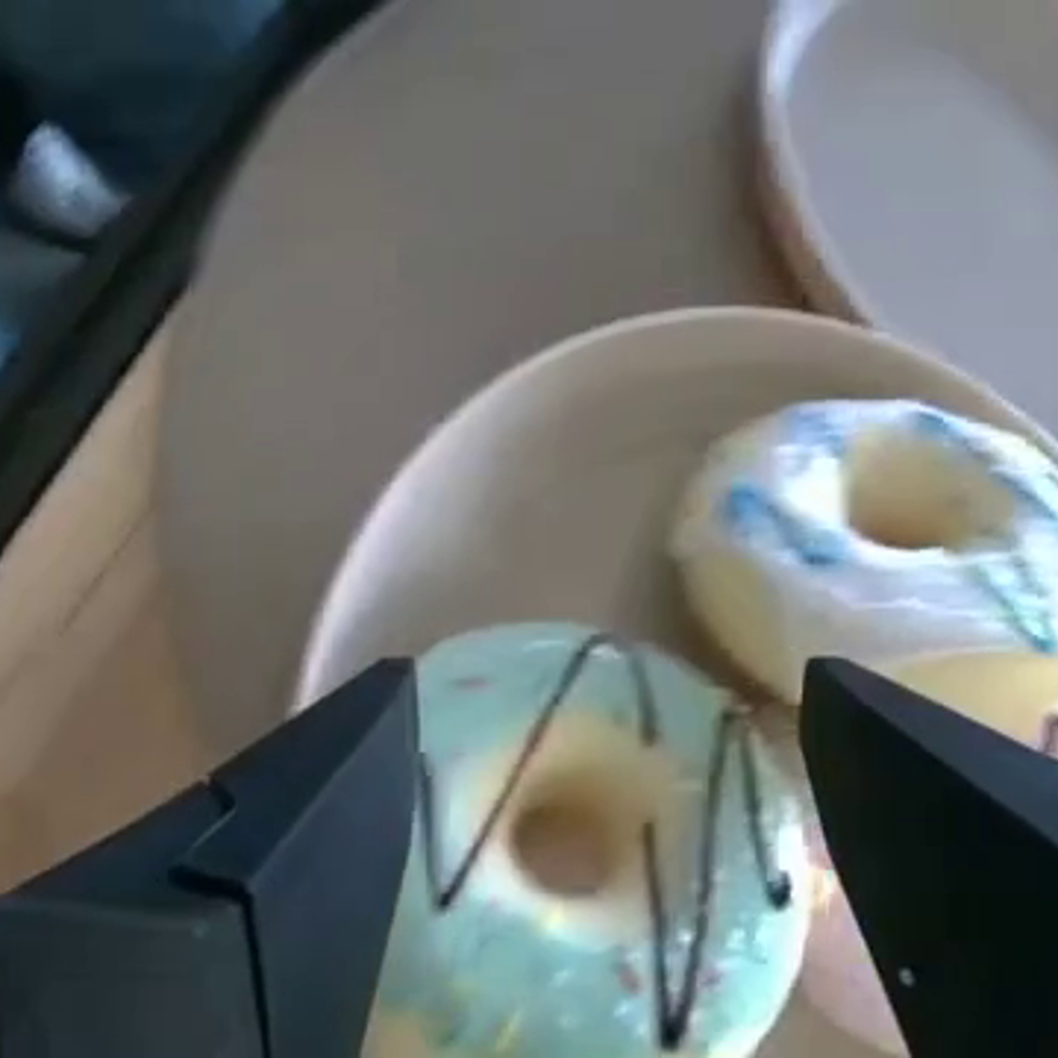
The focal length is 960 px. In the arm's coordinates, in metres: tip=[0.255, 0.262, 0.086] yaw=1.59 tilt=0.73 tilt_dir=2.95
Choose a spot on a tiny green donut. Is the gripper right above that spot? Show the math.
Tiny green donut: pixel (595, 750)
Going straight down, the gripper lands at: (560, 739)
Gap right in the picture ~ 0.005 m
Gap up in the picture ~ -0.001 m
Picture right, in the arm's axes = (cos(yaw), sin(yaw)) = (cos(1.59), sin(1.59)) = (-0.019, 1.000)
Picture up, in the arm's axes = (-sin(yaw), cos(yaw)) = (-1.000, -0.019)
Move = gap right * picture right + gap up * picture up = 0.005 * (-0.019, 1.000) + (-0.001) * (-1.000, -0.019) = (0.001, 0.005) m
Target = tip + move = (0.255, 0.262) + (0.001, 0.005) = (0.256, 0.267) m
Length of the move = sqrt(0.001**2 + 0.005**2) = 0.005 m
Lined up (within 0.02 m)? 0.005 < 0.02, so yes
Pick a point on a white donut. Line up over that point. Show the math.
White donut: pixel (862, 545)
Going straight down, the gripper lands at: (560, 739)
Gap right in the picture ~ 0.055 m
Gap up in the picture ~ 0.036 m
Picture right, in the arm's axes = (cos(yaw), sin(yaw)) = (cos(1.59), sin(1.59)) = (-0.019, 1.000)
Picture up, in the arm's axes = (-sin(yaw), cos(yaw)) = (-1.000, -0.019)
Move = gap right * picture right + gap up * picture up = 0.055 * (-0.019, 1.000) + 0.036 * (-1.000, -0.019) = (-0.037, 0.054) m
Target = tip + move = (0.255, 0.262) + (-0.037, 0.054) = (0.218, 0.316) m
Length of the move = sqrt((-0.037)**2 + 0.054**2) = 0.065 m
Lined up already (within 0.02 m)? 0.065 >= 0.02, so no
